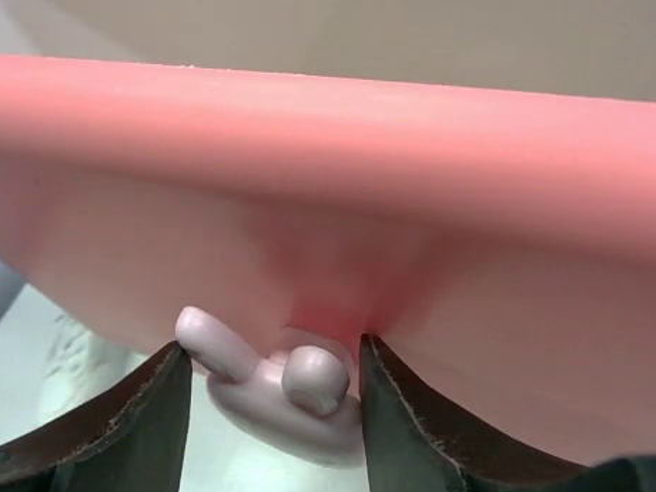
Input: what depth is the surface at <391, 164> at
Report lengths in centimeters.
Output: Approximately 9.1 cm
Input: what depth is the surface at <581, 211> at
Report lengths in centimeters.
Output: Approximately 8.3 cm
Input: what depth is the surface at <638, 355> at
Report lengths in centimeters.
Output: Approximately 10.3 cm
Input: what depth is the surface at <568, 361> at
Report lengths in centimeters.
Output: Approximately 11.4 cm
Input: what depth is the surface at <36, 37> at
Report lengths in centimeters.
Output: Approximately 26.6 cm
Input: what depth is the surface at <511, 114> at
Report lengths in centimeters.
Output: Approximately 8.8 cm
